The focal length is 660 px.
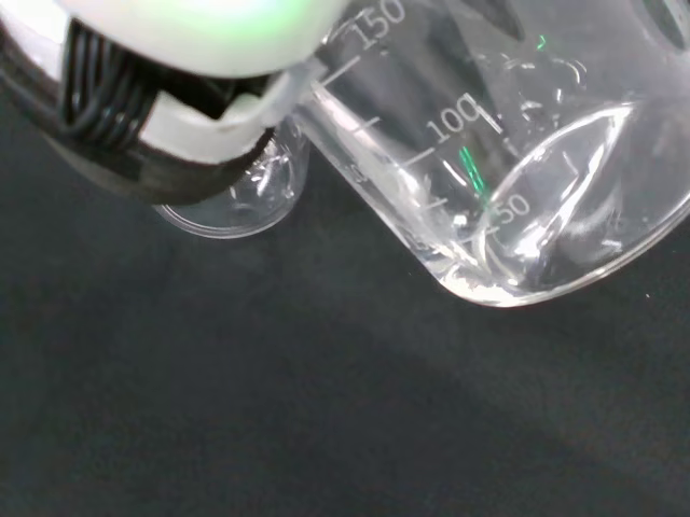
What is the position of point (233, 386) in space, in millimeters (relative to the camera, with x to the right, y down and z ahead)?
(-39, 43, 225)

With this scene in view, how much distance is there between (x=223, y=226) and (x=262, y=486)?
0.313 feet

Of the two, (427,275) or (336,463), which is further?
(427,275)

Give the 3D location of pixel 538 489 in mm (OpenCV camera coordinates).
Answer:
(64, 77, 222)

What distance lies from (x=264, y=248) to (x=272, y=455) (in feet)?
0.250

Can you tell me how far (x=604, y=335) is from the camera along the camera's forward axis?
0.249 m

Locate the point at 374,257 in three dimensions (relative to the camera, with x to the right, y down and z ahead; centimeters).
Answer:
(1.0, -0.1, 25.2)

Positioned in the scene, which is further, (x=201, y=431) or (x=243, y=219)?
(x=243, y=219)

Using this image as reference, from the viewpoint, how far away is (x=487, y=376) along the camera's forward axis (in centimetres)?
23.7

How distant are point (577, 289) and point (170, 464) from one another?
161 millimetres

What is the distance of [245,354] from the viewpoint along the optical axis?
0.756ft

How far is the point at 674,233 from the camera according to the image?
272 mm

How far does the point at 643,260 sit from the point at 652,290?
0.043 feet

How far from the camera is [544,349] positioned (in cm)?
24.4

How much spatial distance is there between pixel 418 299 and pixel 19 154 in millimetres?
162

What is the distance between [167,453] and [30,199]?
109mm

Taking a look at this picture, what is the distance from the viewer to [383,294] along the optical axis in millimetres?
246

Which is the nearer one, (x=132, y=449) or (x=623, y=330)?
(x=132, y=449)

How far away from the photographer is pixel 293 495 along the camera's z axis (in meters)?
0.212

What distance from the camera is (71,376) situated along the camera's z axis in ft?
0.724

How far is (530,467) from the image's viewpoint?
22.5 centimetres
